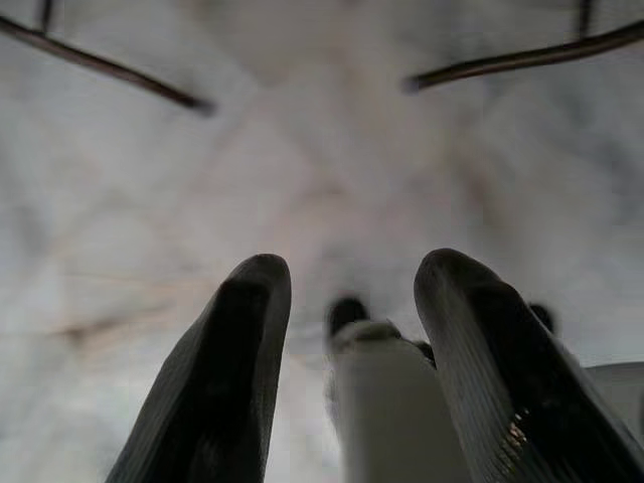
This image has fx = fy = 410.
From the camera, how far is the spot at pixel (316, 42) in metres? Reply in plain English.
Roughly 0.768 meters from the viewpoint.
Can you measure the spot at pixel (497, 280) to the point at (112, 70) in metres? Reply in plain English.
Around 0.727 meters, point to point.
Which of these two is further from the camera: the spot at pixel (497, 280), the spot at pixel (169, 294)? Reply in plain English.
Looks like the spot at pixel (169, 294).
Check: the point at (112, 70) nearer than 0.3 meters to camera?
No.
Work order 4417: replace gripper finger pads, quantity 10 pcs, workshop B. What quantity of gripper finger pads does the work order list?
10 pcs
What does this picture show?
It shows two dark gripper fingers and a pale, rod-like shape between them, above a blurry whitish marbled surface.
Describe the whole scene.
Two dark gripper fingers reach up from the bottom of the view, with a pale, elongated shape and a dark rounded tip between them. Behind them is a blurry, whitish surface with grey and brownish mottling. Two thin, dark brown bars come in from the upper left and upper right corners.
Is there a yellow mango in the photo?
No, there is no yellow mango in view.
